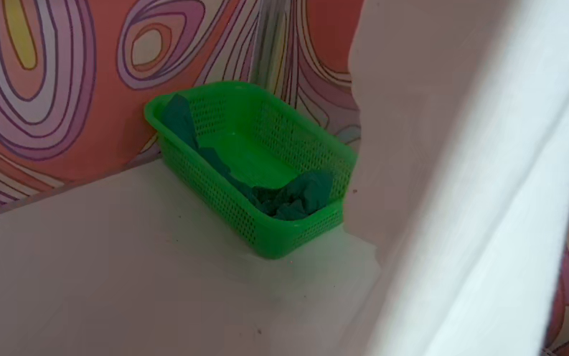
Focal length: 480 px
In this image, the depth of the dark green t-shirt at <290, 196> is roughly 72.7 centimetres.
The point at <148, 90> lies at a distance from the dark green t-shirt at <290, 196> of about 32.3 centimetres.
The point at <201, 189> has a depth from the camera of 79.0 centimetres.
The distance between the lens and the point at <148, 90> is 85.6 centimetres.
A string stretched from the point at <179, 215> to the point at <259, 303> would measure 20.6 centimetres.
